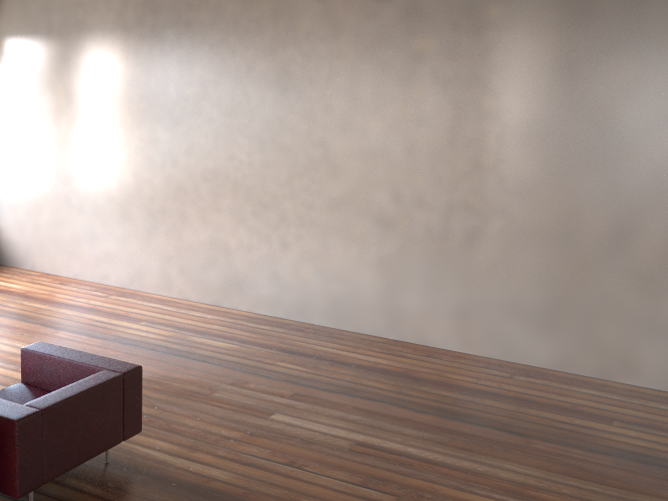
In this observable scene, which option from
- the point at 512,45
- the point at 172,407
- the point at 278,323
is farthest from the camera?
the point at 278,323

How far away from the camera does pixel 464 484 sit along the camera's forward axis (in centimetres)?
552

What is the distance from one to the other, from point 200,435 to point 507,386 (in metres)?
2.63

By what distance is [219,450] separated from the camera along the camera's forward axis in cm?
576

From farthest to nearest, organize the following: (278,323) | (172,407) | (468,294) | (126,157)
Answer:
(126,157) → (278,323) → (468,294) → (172,407)

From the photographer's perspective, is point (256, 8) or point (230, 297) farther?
point (230, 297)

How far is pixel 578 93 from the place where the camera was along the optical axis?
7298 millimetres

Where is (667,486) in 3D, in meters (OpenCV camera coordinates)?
(2.04, 1.45, 5.69)

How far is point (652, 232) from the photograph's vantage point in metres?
7.24

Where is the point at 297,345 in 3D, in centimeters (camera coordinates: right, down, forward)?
(-33, 85, 801)

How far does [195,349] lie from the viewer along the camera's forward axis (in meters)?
7.73

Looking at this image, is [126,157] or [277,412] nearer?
[277,412]

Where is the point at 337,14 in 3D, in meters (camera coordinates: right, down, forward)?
(0.03, -2.14, 8.07)

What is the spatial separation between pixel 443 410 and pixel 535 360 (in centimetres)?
148

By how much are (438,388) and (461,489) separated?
1.72 m

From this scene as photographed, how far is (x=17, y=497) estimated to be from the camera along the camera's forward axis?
15.2 feet

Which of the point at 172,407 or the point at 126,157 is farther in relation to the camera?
the point at 126,157

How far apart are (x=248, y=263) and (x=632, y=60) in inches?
157

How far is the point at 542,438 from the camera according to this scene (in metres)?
6.30

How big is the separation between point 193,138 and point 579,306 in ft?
13.3

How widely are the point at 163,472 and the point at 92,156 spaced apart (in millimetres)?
5052

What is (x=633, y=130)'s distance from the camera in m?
7.18

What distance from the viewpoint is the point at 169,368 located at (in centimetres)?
721
